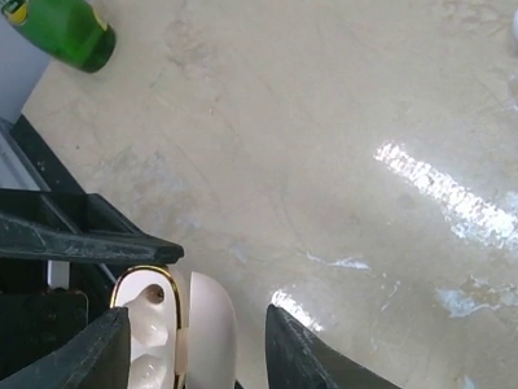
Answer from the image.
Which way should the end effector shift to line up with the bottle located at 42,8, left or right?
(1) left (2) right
(1) left
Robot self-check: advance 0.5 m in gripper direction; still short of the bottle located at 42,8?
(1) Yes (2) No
(2) No
